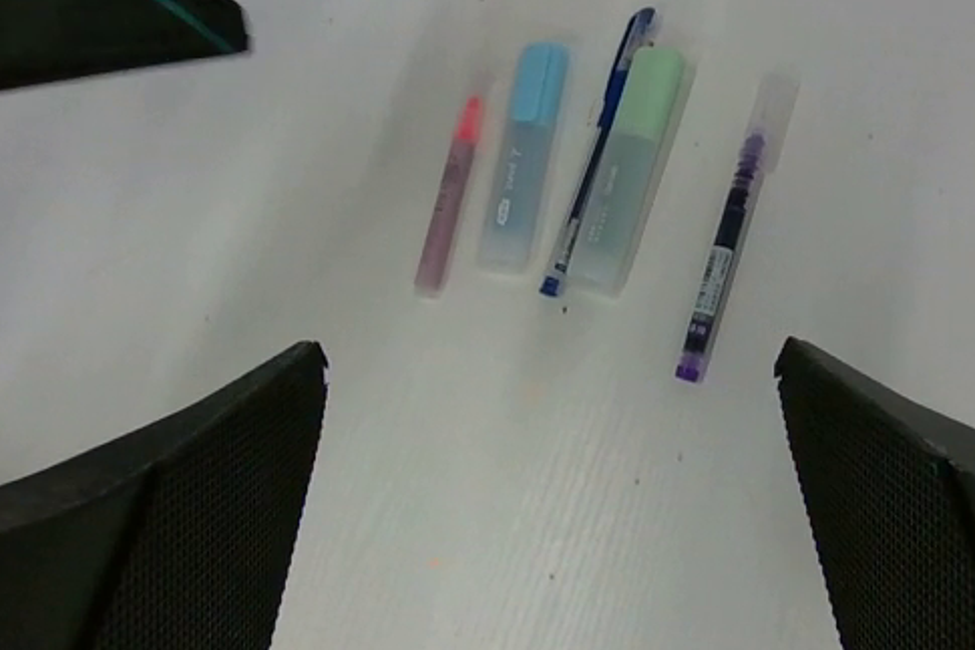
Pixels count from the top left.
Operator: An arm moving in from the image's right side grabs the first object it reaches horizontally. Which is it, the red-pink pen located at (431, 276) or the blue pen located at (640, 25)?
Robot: the blue pen
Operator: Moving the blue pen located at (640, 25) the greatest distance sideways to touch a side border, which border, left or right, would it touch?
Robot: left
